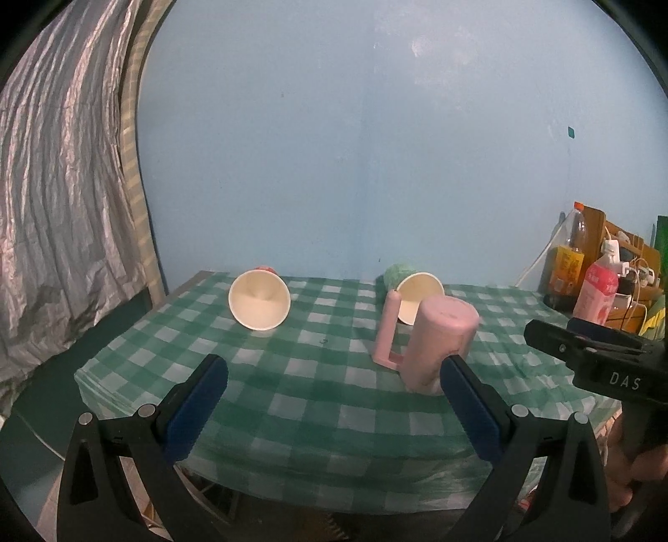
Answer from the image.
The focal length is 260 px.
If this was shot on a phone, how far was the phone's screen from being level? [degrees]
Approximately 69 degrees.

